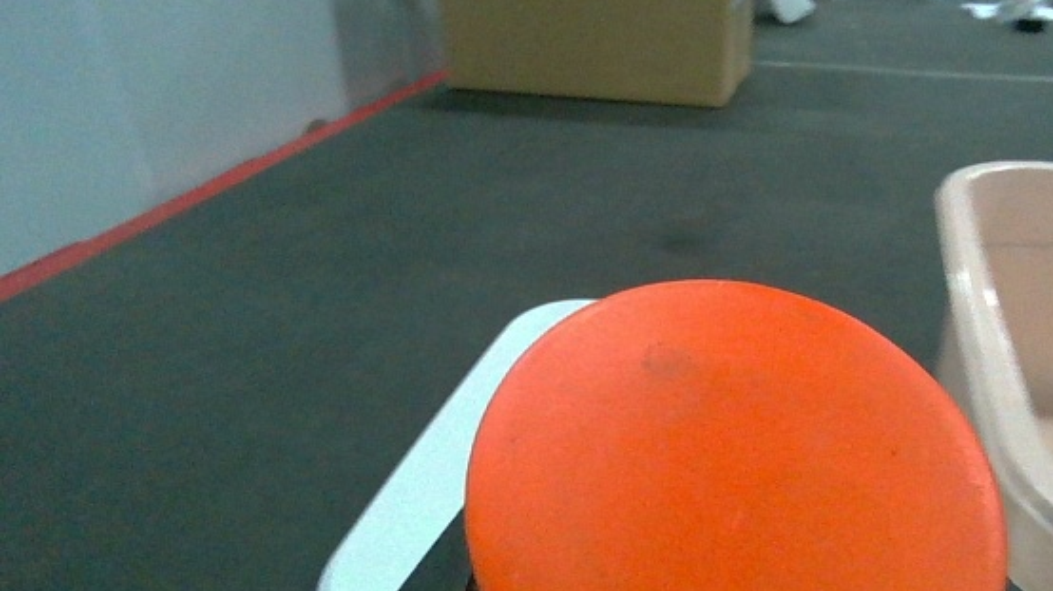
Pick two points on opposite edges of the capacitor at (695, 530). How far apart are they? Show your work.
Actual size ≈ 4.5 cm
Edge pixels: (466, 530), (1004, 530)
Apparent size = 1004 - 466 = 538 px
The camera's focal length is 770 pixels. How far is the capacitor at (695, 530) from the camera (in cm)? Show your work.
Distance from the camera = focal length × actual size / apparent size = 770 × 4.5 / 538 = 6.4 cm
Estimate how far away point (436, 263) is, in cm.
70.6
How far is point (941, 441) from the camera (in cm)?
6.6
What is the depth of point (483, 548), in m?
0.064
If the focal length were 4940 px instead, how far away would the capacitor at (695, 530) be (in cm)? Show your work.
Distance from the camera = focal length × actual size / apparent size = 4940 × 4.5 / 538 = 41.3 cm
